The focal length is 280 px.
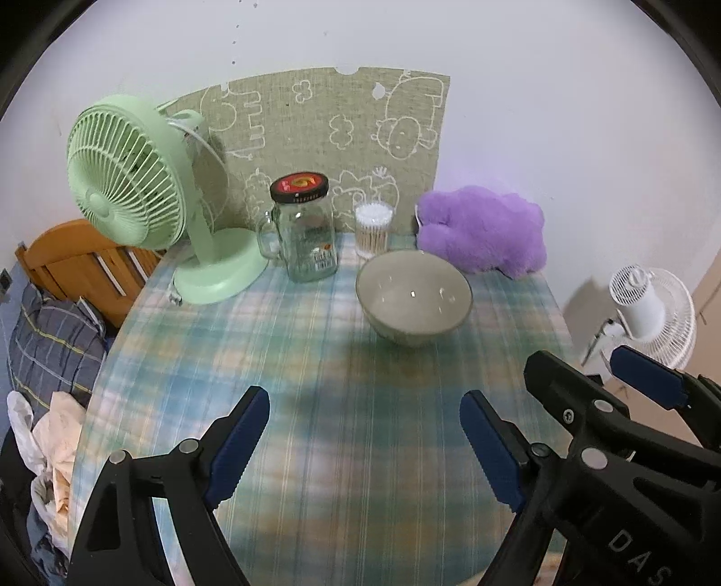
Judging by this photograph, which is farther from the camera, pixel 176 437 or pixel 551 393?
pixel 176 437

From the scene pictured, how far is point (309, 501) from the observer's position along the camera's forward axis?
21.3 cm

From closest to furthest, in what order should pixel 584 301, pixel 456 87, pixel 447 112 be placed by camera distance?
pixel 456 87, pixel 447 112, pixel 584 301

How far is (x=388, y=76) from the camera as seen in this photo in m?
0.269

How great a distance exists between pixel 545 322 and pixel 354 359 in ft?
0.944

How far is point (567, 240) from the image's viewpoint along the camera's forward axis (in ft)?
1.454

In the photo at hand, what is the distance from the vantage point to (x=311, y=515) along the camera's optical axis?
8.03 inches

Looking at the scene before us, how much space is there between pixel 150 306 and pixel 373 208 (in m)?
0.391

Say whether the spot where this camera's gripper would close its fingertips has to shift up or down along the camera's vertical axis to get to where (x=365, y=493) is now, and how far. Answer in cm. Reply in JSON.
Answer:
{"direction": "down", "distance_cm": 13.2}

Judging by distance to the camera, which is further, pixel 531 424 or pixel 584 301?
pixel 584 301

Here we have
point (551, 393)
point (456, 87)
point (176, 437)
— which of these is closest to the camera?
point (551, 393)

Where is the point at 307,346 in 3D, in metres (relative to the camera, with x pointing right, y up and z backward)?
(-0.066, -0.038, -0.322)

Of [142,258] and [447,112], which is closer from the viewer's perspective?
[447,112]

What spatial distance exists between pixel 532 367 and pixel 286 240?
0.305m

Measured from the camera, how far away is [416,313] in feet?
1.107

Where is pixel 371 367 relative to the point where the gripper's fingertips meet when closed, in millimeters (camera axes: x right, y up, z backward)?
(9, -24, -176)

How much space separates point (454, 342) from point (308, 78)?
1.335 ft

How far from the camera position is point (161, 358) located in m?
0.300

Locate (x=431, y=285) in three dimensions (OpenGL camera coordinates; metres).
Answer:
(0.083, 0.035, -0.328)

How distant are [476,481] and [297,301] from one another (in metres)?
0.309

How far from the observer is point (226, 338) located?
0.325 m

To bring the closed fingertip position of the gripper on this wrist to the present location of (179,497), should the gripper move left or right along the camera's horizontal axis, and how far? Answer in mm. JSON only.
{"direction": "left", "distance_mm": 48}

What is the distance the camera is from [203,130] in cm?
27.1

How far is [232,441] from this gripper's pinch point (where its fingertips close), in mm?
69

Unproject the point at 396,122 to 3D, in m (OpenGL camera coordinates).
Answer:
(0.048, 0.273, -0.324)

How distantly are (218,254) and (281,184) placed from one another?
0.178m

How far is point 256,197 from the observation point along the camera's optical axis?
0.424 metres
